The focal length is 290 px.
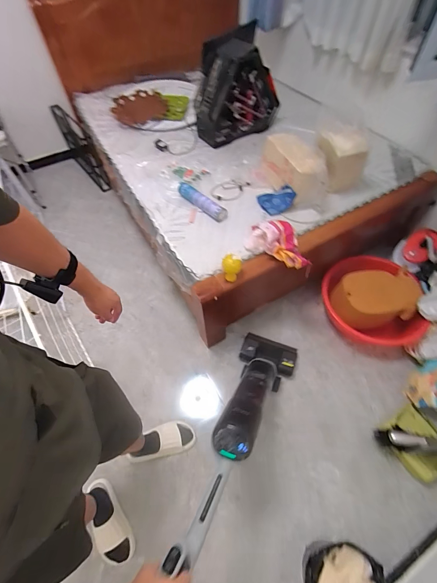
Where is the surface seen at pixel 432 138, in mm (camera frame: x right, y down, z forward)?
(1084, -773, 1453)

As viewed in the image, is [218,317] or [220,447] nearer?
[220,447]

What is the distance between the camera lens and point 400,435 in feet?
3.825

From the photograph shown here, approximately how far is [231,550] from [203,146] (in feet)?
6.664

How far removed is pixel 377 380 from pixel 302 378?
0.371m

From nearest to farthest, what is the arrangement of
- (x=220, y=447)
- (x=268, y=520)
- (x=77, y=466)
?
(x=77, y=466) < (x=220, y=447) < (x=268, y=520)

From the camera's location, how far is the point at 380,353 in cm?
152.4

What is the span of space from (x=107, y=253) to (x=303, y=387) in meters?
1.563

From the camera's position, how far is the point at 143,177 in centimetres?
164.4

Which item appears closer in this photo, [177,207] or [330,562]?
[330,562]

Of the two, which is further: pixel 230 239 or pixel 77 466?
pixel 230 239

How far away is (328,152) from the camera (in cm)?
127.3

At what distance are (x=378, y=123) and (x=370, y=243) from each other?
62.1 centimetres

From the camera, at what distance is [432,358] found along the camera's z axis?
1.362m

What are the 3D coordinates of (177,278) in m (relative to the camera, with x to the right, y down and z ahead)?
(-0.189, -0.061, 1.337)

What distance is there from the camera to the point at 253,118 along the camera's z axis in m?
1.803

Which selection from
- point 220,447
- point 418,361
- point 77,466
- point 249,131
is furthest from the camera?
point 249,131

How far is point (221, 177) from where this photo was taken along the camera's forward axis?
155.6cm

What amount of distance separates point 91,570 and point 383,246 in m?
2.093

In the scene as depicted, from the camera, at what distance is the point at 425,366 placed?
1353 millimetres

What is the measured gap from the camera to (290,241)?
1.245m

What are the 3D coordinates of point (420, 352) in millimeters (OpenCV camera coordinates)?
(1004, 302, 1430)

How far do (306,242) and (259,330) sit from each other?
0.534 m
